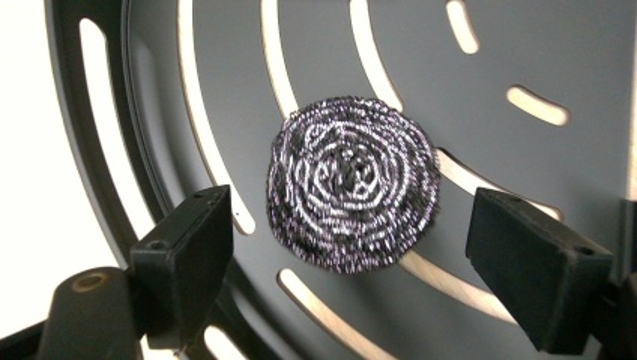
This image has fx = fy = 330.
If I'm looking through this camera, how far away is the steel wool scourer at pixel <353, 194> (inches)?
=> 3.9 in.
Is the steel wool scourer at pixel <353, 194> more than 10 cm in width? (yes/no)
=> No.
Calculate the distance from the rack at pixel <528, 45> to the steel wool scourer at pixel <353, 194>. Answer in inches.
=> 4.0 in.
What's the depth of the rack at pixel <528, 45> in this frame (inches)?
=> 5.2 in.
